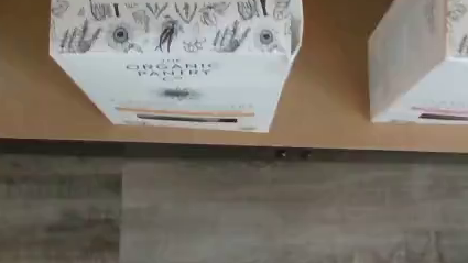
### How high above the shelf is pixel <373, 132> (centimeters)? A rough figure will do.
0

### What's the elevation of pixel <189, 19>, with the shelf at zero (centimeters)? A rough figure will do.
19

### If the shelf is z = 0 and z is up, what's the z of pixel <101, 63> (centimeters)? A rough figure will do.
17

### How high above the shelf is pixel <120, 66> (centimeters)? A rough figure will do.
16

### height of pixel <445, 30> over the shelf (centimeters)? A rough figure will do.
18

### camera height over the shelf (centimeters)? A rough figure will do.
49

